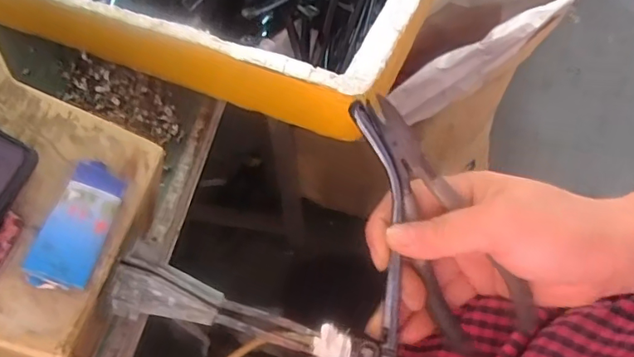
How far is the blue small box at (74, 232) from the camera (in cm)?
20.9
